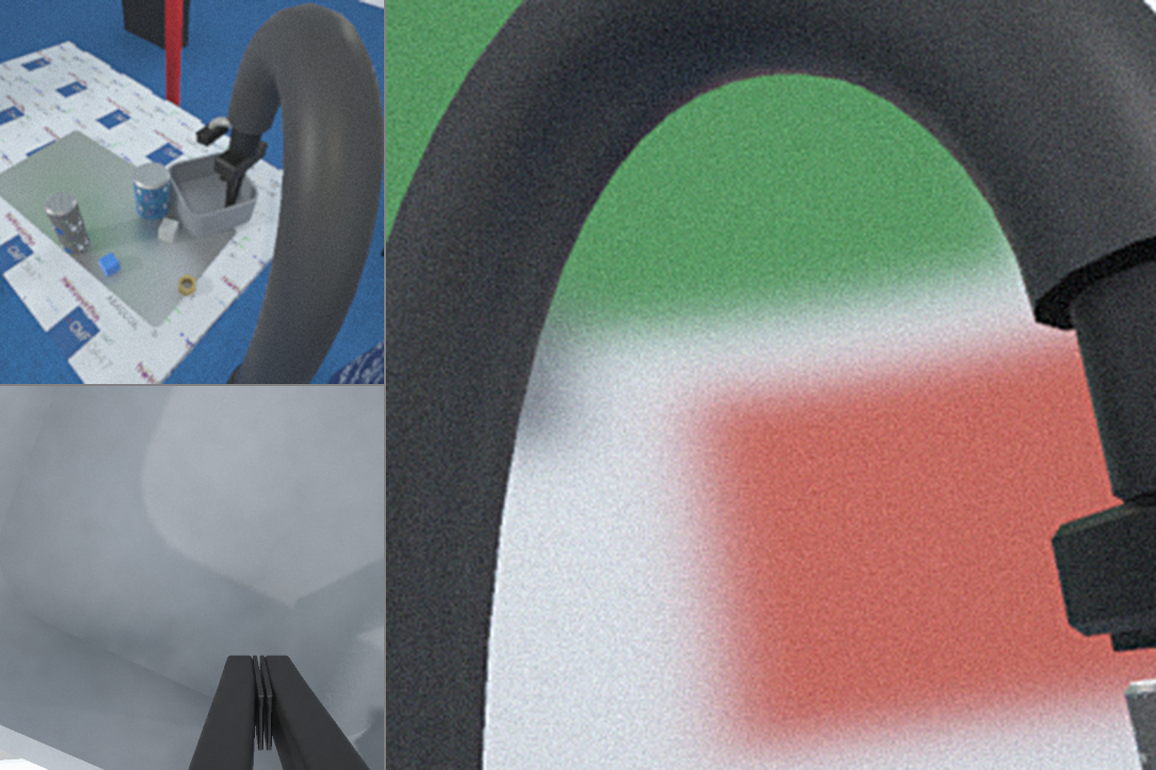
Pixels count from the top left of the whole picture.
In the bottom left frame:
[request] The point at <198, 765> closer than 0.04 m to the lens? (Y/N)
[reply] N
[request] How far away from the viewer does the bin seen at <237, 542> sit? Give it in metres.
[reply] 0.188
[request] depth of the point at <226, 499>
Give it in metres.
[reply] 0.186
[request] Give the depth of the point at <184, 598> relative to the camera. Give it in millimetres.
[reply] 193
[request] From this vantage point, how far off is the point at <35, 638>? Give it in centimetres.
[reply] 18.3
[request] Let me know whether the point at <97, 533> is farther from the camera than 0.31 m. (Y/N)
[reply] N
